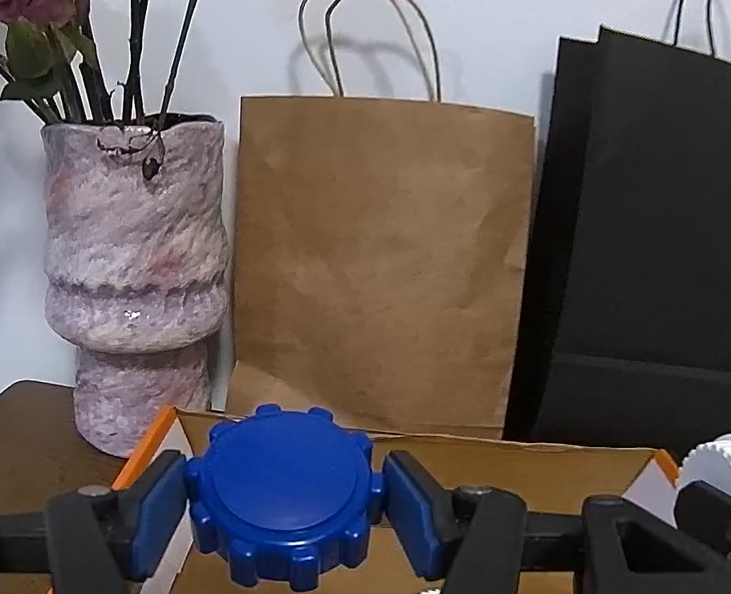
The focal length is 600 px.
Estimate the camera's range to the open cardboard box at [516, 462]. The camera is 14.4 inches from the open cardboard box at [516, 462].
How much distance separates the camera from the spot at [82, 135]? Roughly 12.5 inches from the viewpoint.
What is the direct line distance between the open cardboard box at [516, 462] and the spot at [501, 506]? ~11.1 inches
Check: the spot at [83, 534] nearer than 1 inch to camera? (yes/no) No
